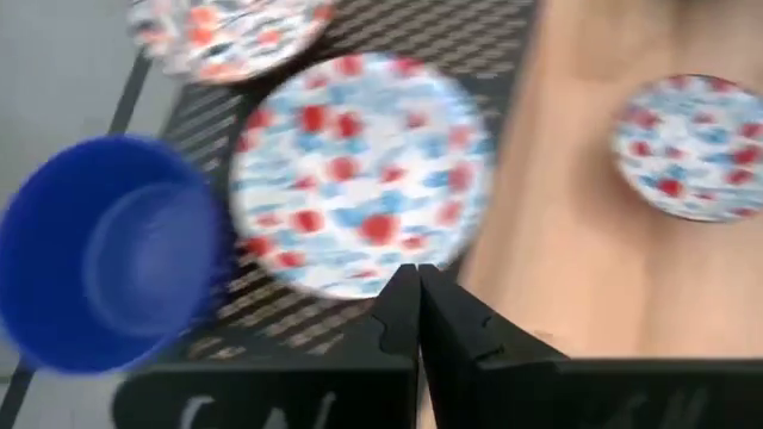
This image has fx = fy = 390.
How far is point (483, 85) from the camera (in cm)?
23.5
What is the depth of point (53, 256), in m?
0.214
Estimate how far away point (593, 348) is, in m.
0.322
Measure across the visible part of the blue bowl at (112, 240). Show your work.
Actual span ≈ 12.0 cm
Edge pixels: (112, 136), (112, 368)
Span in the image = 368 − 136 = 232 px
